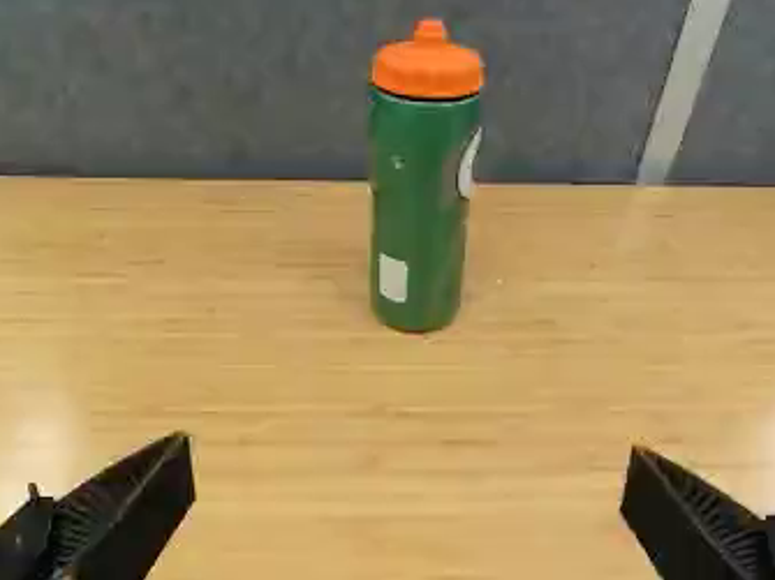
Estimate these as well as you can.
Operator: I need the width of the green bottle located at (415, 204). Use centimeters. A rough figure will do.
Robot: That'd be about 7 centimeters.
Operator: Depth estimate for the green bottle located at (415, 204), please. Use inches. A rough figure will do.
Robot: It's roughly 14 inches from the lens.
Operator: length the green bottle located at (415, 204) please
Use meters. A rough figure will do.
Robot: Roughly 0.21 meters at its longest.
